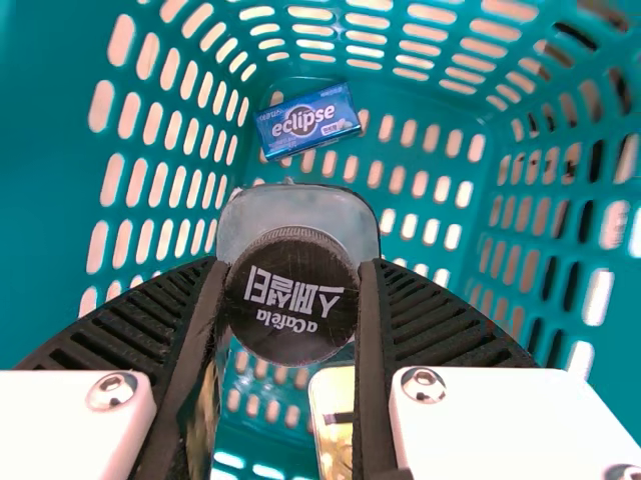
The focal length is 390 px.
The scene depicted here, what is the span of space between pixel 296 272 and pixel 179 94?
0.511 ft

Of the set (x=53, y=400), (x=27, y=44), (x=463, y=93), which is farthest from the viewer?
(x=463, y=93)

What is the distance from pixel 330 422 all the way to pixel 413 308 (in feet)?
0.727

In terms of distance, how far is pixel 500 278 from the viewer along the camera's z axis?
0.254 meters

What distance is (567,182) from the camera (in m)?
0.207

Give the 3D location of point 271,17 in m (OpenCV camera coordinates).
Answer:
(-0.029, -0.130, 0.232)

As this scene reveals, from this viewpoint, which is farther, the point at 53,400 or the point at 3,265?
the point at 3,265

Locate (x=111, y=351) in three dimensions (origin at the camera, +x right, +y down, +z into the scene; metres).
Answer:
(-0.043, 0.024, 0.080)

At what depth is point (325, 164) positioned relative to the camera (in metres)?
0.316

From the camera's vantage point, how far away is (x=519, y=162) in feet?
0.858

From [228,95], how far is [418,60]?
129 millimetres

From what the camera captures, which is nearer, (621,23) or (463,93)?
(621,23)

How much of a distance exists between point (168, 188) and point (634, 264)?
0.761ft

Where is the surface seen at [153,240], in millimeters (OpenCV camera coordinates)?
(-99, 4, 231)

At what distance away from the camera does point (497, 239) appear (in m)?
0.270

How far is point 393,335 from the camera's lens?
0.088 meters

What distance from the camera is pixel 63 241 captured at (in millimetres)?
166

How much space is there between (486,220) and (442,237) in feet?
0.120

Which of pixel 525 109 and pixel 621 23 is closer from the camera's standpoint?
pixel 621 23

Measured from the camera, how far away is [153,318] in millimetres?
93

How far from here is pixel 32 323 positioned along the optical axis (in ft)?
0.526

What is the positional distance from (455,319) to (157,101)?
18.2 cm

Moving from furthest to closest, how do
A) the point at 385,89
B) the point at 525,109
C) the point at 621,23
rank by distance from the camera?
the point at 385,89
the point at 525,109
the point at 621,23
